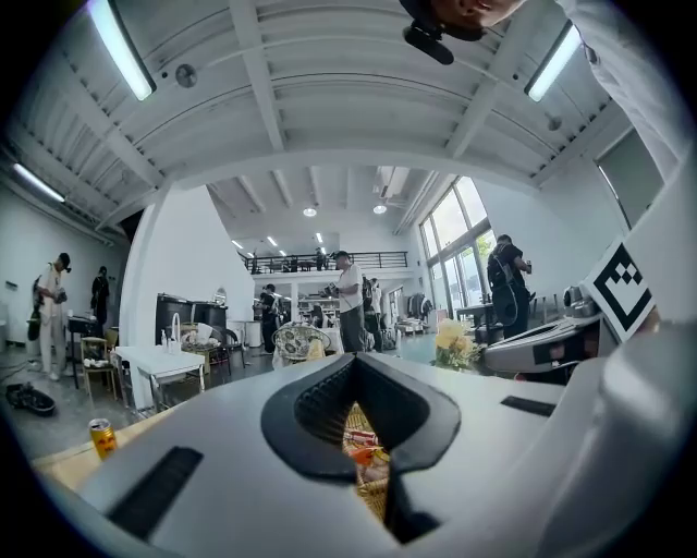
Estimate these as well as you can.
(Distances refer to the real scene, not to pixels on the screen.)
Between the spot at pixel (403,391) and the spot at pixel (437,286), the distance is 20.2 ft.
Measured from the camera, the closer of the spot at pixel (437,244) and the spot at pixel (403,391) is the spot at pixel (403,391).
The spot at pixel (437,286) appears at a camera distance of 17.7 ft.
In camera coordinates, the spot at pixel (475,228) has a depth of 11.6 ft.
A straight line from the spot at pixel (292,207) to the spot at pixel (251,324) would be 15.7 ft long.
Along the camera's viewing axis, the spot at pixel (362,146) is 4.5 ft out.
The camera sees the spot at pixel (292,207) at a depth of 20.7 ft.
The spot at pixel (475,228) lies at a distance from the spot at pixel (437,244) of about 5.8 ft.
